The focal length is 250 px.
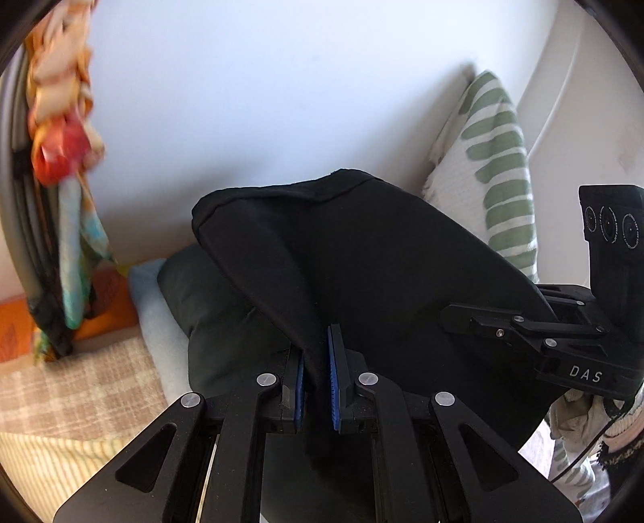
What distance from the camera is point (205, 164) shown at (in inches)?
7.80

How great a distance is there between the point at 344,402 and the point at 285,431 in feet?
0.07

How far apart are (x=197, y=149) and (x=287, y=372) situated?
0.20m

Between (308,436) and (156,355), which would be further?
(156,355)

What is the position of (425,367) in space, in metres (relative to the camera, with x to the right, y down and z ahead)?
(0.061, 0.057, 0.121)

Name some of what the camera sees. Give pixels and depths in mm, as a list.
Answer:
- black pants (386, 258): 160 mm
- green-patterned pillow (491, 169): 320 mm

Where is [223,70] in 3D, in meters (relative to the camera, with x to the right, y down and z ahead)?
(-0.074, -0.155, 0.139)

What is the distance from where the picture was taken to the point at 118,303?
17.5 cm

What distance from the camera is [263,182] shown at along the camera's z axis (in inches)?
10.07

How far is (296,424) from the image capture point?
2.55 inches

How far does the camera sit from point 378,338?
0.438ft

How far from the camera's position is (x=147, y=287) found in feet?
0.57

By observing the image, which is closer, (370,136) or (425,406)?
(425,406)

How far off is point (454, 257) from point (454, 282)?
0.74 inches

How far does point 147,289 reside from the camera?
0.17 meters

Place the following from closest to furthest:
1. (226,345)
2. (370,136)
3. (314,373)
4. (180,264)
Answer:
1. (314,373)
2. (226,345)
3. (180,264)
4. (370,136)

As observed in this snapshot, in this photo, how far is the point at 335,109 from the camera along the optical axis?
23.4 cm

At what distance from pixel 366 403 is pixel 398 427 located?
0.056 ft
